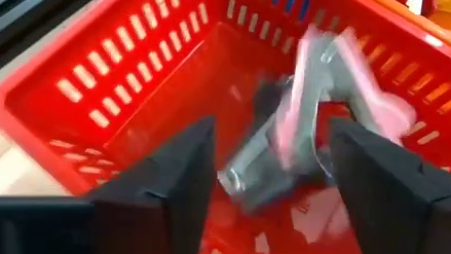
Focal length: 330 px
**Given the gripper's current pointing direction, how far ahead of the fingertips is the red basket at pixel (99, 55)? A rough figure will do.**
2 centimeters

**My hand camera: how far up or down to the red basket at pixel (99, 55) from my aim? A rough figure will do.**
up by 2 centimeters

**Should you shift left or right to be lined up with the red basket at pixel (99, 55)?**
left

